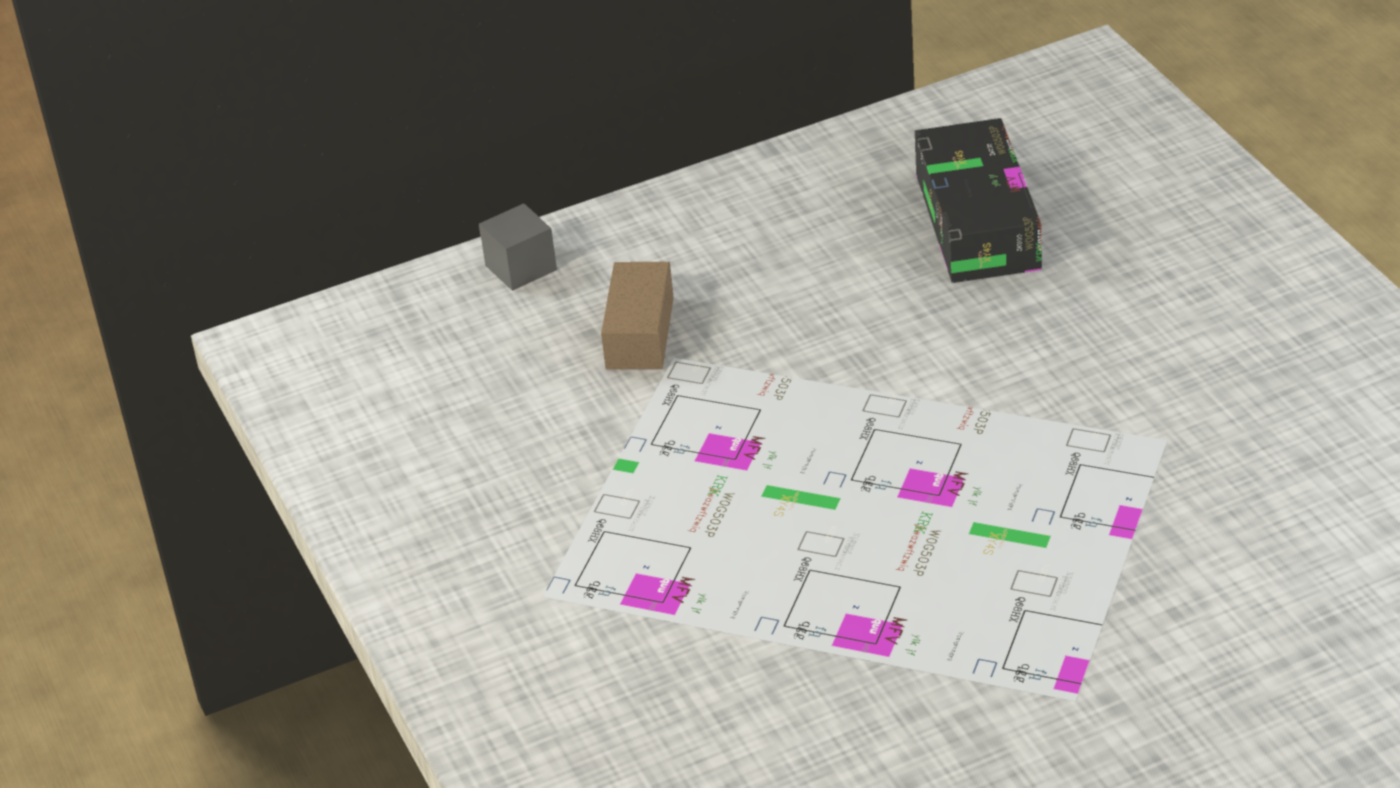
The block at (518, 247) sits 6.0 feet from the camera.
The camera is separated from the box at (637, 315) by 5.8 feet.
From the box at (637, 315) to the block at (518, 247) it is 0.3 feet.
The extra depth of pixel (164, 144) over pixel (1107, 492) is 1.5 feet.
